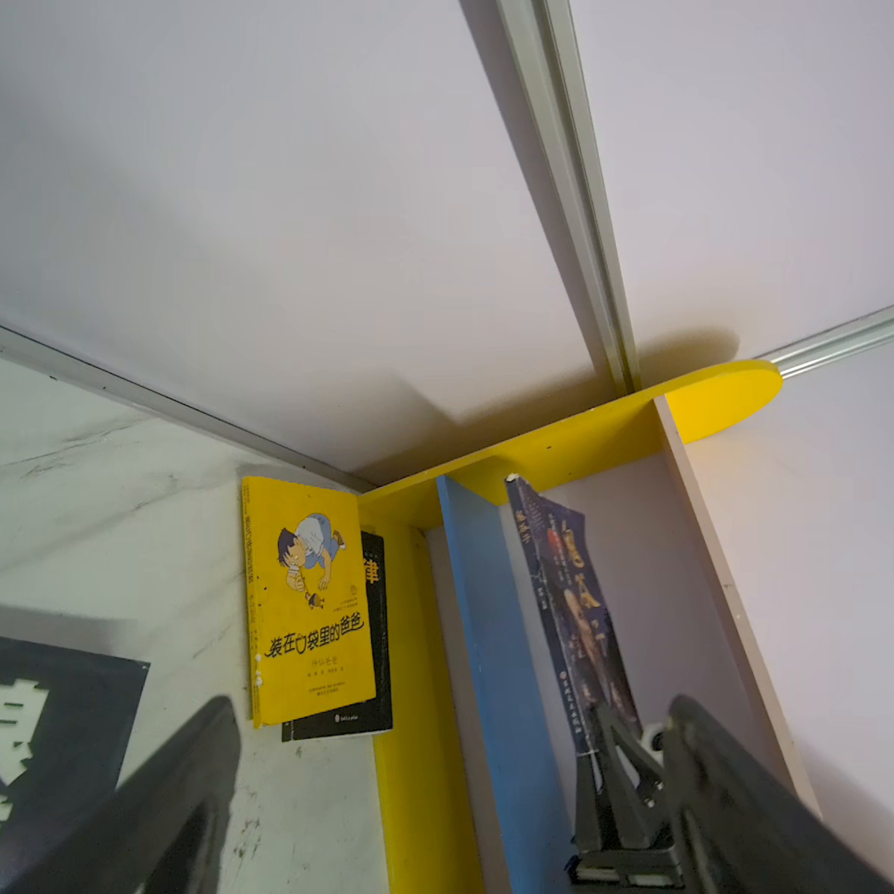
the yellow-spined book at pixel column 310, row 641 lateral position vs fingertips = Left: 14 cm
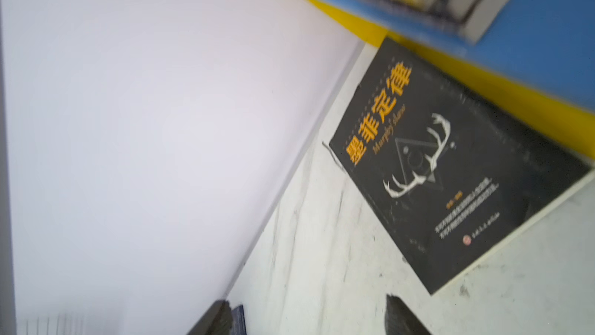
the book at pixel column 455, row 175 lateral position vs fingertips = Right: 13 cm
